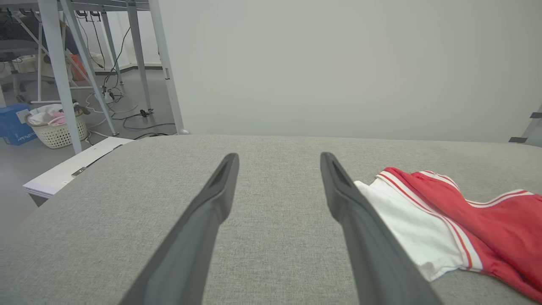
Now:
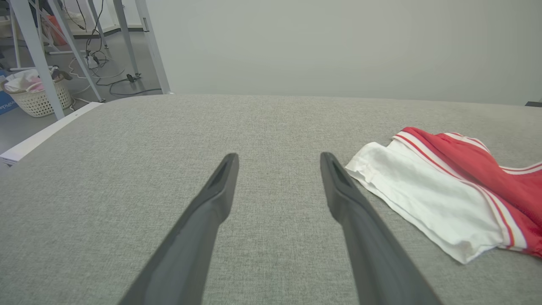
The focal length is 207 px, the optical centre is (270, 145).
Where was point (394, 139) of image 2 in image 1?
[377, 177]
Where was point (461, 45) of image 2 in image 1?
[441, 90]
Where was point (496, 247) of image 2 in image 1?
[458, 268]
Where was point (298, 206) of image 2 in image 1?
[297, 233]
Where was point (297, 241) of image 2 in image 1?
[296, 262]
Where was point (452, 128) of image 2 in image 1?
[430, 166]
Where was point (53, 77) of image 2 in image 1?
[75, 112]
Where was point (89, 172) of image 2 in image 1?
[125, 204]
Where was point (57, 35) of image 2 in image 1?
[77, 72]
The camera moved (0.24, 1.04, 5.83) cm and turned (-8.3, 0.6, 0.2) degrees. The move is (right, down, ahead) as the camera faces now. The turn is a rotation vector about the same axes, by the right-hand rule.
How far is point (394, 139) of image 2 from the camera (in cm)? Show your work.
Match in image 1: (377, 177)
Lens distortion: small
Corrected for the turn = (377, 177) rotated by (8.3, -0.6, -0.2) degrees = (373, 146)
Shift in x = 373 - 394 = -21 px
Pixels from centre = 373 - 270 = 103 px
Depth = (focal length * move right - pixels from centre * move ahead) / shift = (207 * 0.24 - 103 * 5.83) / (-21) = (49.68 - 600.49) / (-21) = -550.81 / (-21) = 26.2 cm
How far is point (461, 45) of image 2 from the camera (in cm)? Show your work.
Match in image 1: (441, 90)
Lens distortion: too large to triangulate
Depth ≈ 51.4 cm
